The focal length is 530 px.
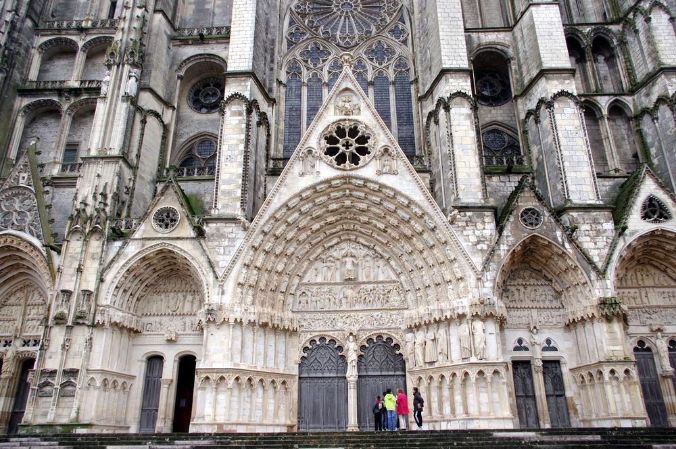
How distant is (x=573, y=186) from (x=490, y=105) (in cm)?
542

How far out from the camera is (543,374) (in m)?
14.5

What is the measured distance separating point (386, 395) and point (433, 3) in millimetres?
13065

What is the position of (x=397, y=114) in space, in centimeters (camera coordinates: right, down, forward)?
(218, -405, 1934)

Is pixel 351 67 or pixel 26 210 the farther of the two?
pixel 351 67

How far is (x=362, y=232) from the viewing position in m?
16.3

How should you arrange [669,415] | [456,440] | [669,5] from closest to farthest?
[456,440], [669,415], [669,5]

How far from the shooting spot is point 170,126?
18.8 metres

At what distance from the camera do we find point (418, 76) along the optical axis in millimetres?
19406

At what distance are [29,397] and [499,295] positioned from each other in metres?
12.4

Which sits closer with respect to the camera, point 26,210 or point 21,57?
point 26,210

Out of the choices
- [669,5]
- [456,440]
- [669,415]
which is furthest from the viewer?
[669,5]

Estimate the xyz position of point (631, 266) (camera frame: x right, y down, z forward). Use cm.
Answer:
(862, 124, 1541)

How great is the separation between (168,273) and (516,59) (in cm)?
1388

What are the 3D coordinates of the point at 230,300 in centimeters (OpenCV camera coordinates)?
(-289, 205, 1417)

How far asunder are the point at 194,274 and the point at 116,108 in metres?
6.28

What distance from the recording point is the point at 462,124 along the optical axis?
51.3 ft

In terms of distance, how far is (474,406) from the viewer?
513 inches

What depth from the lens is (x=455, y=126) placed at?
614 inches

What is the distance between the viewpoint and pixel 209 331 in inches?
549

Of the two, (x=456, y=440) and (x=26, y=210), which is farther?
(x=26, y=210)

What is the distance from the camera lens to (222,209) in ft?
49.3

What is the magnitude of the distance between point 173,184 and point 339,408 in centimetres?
806
